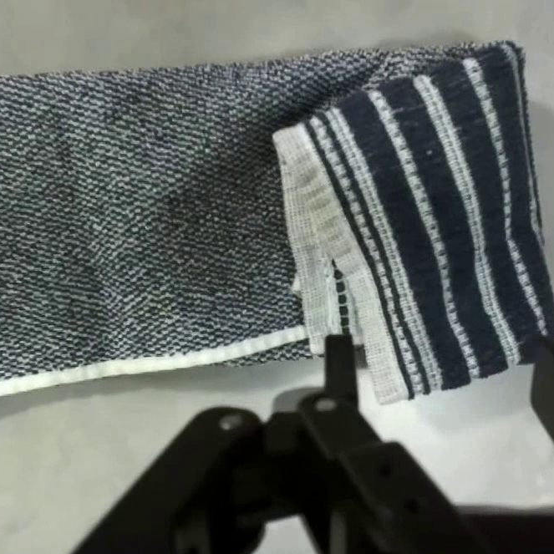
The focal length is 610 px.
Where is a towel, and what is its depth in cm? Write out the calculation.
Pixel: (76, 226)
Endpoints: (163, 68), (179, 368)
Apparent size = sqrt((179 - 163)^2 + (368 - 68)^2) = 300 px
True size ≈ 13.7 cm
Distance from the camera = focal length * true size / apparent size = 610 * 13.7 / 300 = 27.9 cm
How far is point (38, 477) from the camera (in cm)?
31.7
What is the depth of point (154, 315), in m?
0.289
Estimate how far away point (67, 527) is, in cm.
32.2
